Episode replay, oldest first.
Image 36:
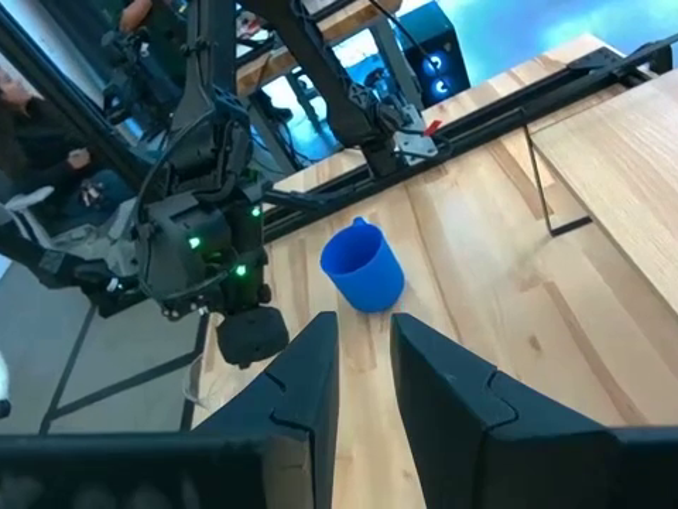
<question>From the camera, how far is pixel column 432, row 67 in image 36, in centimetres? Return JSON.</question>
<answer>{"result_cm": 197.1}</answer>
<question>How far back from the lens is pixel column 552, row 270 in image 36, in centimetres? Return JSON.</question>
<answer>{"result_cm": 52.2}</answer>
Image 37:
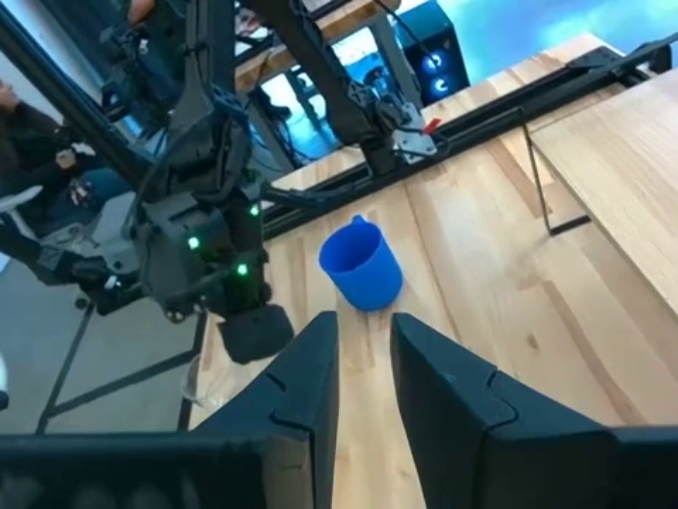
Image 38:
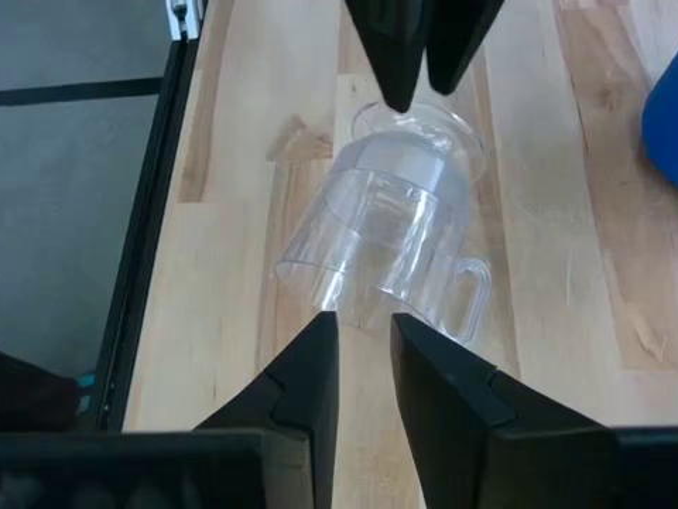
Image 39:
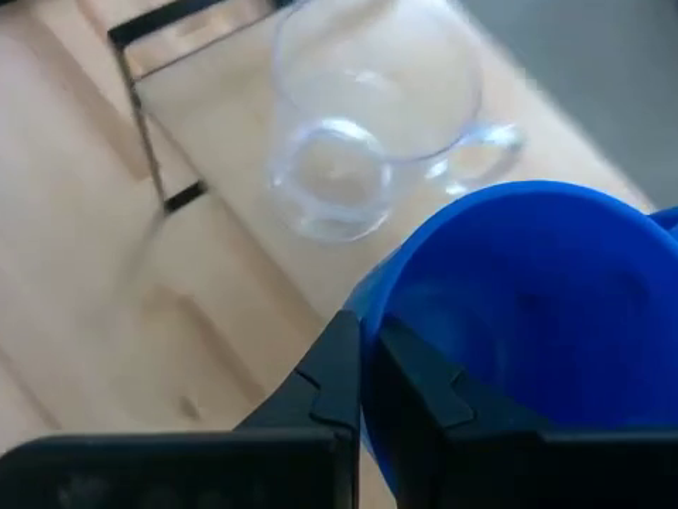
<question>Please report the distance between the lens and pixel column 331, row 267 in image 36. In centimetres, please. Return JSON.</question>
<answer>{"result_cm": 58.3}</answer>
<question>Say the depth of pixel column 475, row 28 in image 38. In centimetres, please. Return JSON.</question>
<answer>{"result_cm": 17.5}</answer>
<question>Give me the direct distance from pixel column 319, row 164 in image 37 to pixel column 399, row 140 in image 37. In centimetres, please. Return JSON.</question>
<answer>{"result_cm": 20.8}</answer>
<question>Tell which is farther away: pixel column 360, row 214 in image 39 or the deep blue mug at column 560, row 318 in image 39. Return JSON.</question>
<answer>{"result": "pixel column 360, row 214 in image 39"}</answer>
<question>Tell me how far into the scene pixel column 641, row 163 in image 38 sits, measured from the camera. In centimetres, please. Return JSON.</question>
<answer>{"result_cm": 23.5}</answer>
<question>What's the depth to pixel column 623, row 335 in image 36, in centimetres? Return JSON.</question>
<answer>{"result_cm": 43.9}</answer>
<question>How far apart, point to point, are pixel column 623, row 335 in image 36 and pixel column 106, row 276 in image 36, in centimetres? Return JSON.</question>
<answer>{"result_cm": 84.5}</answer>
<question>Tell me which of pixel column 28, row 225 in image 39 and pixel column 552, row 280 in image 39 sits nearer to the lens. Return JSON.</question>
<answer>{"result": "pixel column 552, row 280 in image 39"}</answer>
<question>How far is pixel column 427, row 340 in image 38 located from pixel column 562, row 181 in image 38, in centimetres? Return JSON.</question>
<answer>{"result_cm": 18.6}</answer>
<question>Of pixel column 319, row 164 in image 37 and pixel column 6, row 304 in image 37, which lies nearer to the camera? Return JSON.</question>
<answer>{"result": "pixel column 319, row 164 in image 37"}</answer>
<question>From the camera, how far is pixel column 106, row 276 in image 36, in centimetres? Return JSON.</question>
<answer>{"result_cm": 87.9}</answer>
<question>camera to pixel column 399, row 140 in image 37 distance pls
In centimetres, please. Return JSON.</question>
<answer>{"result_cm": 77.2}</answer>
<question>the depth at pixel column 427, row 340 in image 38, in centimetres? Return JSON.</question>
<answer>{"result_cm": 9.0}</answer>
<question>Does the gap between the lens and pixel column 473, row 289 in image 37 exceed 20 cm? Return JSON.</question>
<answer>{"result": true}</answer>
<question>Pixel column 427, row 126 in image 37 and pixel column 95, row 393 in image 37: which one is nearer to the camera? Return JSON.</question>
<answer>{"result": "pixel column 427, row 126 in image 37"}</answer>
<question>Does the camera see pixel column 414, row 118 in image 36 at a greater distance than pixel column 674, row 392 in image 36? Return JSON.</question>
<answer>{"result": true}</answer>
